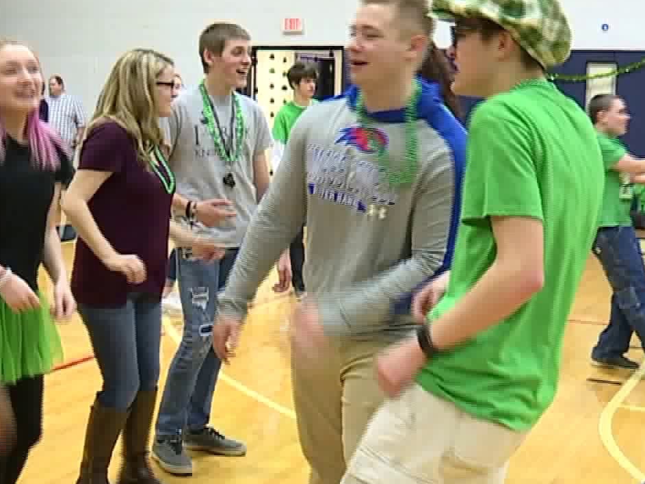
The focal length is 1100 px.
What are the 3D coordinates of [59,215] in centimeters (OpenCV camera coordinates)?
(-88, -9, 362)

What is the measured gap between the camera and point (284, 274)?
470 centimetres

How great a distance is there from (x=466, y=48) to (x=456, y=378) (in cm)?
65

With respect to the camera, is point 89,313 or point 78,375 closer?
point 89,313

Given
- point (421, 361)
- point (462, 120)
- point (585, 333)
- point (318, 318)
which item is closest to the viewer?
point (421, 361)

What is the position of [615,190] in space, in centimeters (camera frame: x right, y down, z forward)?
(165, -29, 643)

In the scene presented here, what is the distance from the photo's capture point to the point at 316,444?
2.91 m

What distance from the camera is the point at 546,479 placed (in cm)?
470

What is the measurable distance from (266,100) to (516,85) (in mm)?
12904

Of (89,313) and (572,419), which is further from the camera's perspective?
(572,419)

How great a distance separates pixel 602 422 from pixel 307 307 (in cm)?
337

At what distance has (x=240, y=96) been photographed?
475 centimetres

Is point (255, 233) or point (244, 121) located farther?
point (244, 121)

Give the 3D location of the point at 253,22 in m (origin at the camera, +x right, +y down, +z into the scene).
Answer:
(-0.94, -2.96, 14.95)

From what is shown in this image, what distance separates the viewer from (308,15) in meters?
14.6

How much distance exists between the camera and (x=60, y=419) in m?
5.31

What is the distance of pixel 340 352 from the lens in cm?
273

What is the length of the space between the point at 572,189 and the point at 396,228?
64 cm

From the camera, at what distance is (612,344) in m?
6.99

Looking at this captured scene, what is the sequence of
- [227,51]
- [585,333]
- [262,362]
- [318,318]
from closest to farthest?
[318,318]
[227,51]
[262,362]
[585,333]

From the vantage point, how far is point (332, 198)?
274cm

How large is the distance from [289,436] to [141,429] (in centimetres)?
118

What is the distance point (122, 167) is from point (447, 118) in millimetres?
1484
